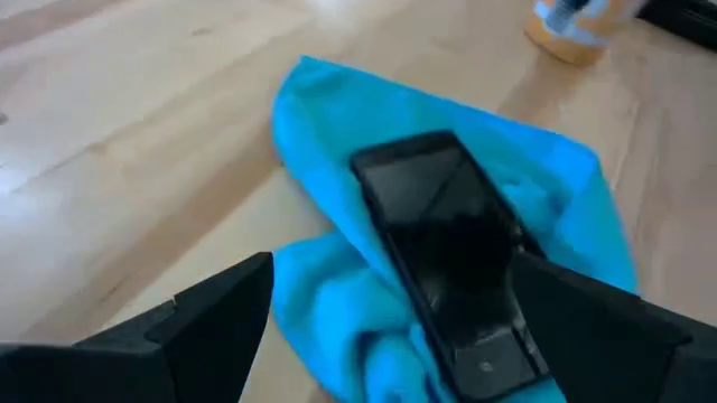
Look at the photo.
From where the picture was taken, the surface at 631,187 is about 28.3 centimetres away.
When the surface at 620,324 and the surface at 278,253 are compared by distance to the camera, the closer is the surface at 620,324.
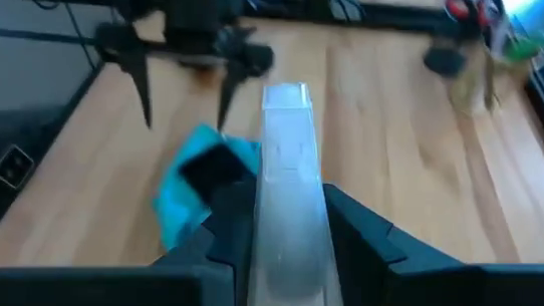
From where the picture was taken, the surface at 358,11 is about 67.7 centimetres away.
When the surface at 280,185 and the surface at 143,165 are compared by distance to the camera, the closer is the surface at 280,185.
